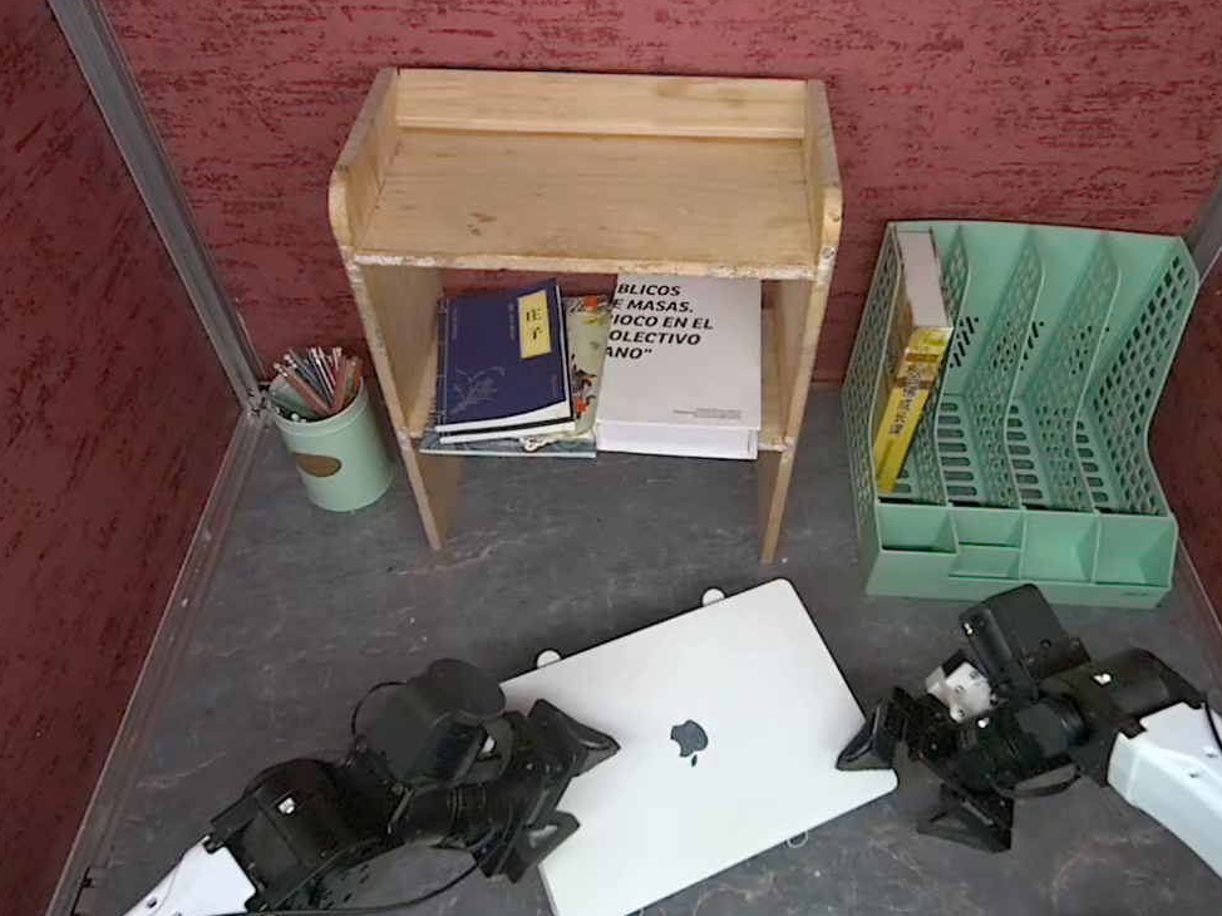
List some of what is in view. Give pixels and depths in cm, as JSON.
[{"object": "yellow book", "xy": [895, 444], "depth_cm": 104.8}, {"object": "green pencil cup", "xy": [353, 473], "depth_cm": 106.6}]
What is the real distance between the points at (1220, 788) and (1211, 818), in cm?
1.8
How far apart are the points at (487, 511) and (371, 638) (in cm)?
20.2
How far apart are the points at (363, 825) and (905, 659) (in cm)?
63.8
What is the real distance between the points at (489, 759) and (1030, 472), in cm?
80.4
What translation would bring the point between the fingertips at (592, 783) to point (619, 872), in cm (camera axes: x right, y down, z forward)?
2.1, 7.2, 0.2
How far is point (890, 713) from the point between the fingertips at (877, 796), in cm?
10.2
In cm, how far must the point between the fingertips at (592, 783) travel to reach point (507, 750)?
10.3
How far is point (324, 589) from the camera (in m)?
1.034
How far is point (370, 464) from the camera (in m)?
1.058
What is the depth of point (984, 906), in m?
0.824
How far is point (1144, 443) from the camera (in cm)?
106.0
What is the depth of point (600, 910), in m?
0.718
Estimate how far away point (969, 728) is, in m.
0.699
